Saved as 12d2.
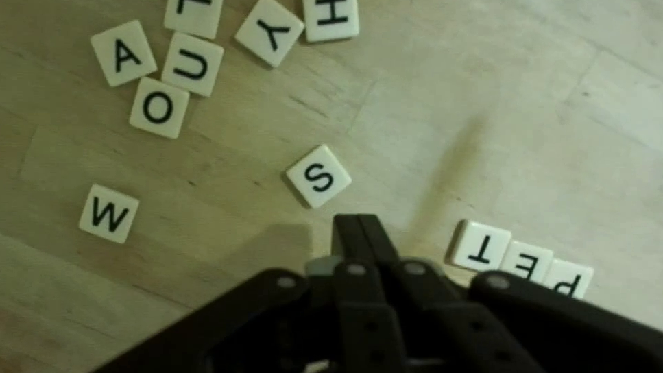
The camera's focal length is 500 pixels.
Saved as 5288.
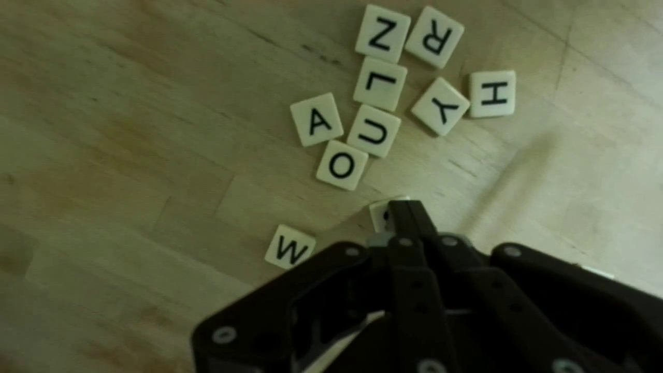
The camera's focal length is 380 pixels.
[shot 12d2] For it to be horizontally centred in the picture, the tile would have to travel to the right.
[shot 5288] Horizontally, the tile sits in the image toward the right.
